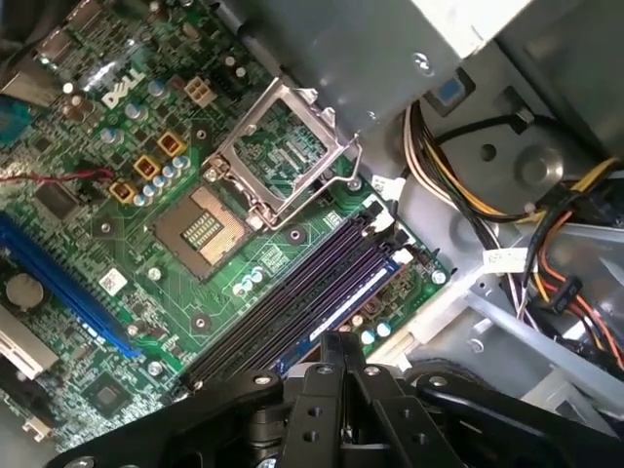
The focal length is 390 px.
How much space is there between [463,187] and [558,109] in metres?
0.07

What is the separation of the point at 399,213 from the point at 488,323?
8.1 centimetres

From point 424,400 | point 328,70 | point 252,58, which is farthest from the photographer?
point 252,58

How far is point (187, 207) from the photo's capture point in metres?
0.21

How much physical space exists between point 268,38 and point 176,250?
0.402ft

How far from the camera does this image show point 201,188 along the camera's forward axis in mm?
210

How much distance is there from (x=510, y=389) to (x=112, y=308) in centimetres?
24.7

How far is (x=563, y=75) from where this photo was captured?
0.20 meters

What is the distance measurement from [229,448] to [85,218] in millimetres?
170

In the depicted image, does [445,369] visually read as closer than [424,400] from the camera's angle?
No

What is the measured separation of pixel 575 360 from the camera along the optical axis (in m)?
0.13

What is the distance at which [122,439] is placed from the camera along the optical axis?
0.08m

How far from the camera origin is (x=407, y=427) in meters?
0.08

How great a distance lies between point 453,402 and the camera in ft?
0.33

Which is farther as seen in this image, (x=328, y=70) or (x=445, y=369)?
(x=445, y=369)

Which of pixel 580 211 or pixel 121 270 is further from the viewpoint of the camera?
pixel 121 270

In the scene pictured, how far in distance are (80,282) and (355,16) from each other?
0.21 metres

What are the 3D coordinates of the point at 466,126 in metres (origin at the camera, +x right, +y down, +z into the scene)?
(0.088, -0.065, 0.220)

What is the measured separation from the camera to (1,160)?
20.9 cm

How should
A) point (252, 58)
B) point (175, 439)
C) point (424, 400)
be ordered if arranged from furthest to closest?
point (252, 58), point (424, 400), point (175, 439)

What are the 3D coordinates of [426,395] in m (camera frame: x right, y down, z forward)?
(0.031, 0.043, 0.105)

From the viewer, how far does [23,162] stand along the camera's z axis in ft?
0.69

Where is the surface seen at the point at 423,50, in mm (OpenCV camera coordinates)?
(23, -39, 80)
